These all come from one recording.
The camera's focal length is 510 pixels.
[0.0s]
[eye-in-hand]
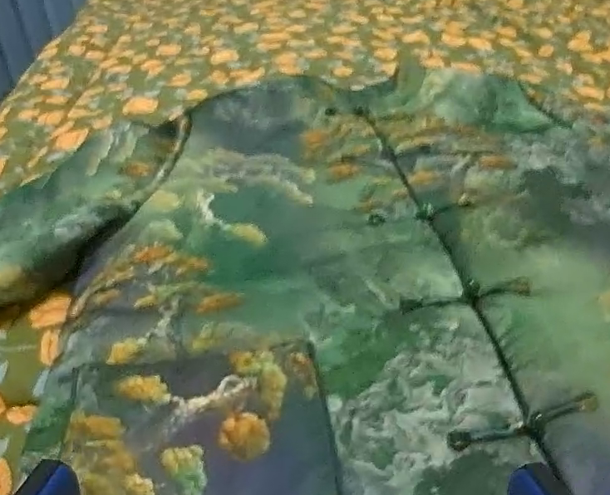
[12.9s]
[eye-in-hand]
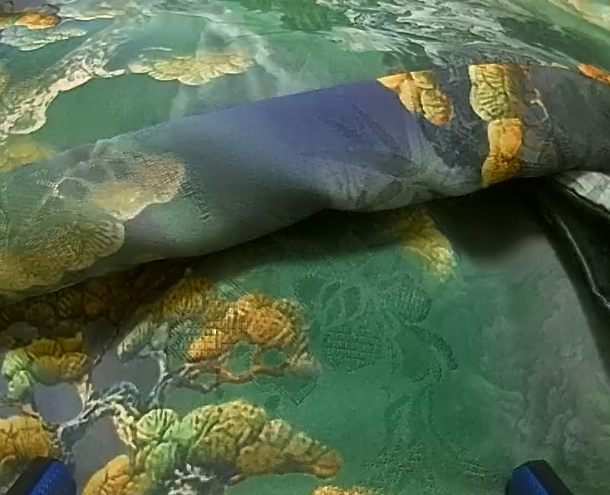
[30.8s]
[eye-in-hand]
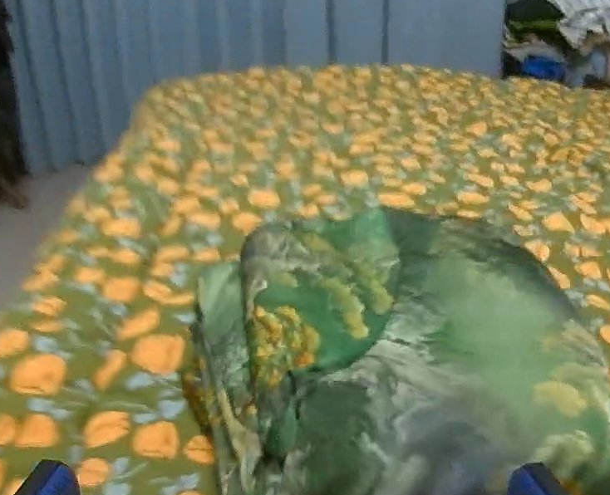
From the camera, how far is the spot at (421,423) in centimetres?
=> 22 cm
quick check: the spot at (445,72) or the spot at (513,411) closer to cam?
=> the spot at (513,411)
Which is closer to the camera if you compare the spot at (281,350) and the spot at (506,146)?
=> the spot at (281,350)
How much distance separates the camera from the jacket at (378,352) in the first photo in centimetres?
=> 28 cm
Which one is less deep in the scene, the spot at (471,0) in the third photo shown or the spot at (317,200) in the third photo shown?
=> the spot at (317,200) in the third photo shown
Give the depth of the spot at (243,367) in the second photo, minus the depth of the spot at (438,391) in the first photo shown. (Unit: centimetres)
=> -15 cm
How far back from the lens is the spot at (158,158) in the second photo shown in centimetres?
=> 10 cm
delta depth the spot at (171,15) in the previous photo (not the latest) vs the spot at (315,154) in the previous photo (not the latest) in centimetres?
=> 3 cm
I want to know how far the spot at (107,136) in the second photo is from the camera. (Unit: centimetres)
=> 10 cm
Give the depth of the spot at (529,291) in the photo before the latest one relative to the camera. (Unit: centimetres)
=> 11 cm
